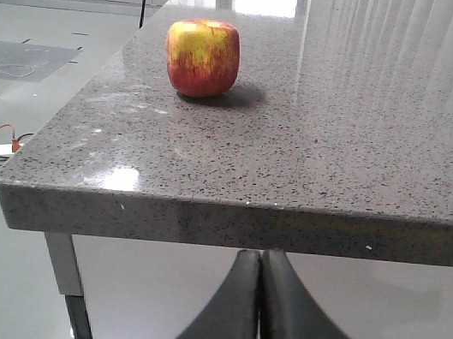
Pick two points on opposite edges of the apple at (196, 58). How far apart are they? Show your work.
Real size ≈ 6.4 cm
Endpoints: (167, 58), (239, 58)
Size in the image = 239 - 167 = 72 px
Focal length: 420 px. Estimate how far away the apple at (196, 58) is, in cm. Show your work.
Distance = focal length × real size / size in the image = 420 × 6.4 / 72 = 37.3 cm
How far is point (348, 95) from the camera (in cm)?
44.4
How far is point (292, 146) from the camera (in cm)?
34.0
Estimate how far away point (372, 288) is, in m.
0.314
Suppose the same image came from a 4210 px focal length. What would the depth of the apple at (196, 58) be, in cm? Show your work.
Distance = focal length × real size / size in the image = 4210 × 6.4 / 72 = 374.2 cm
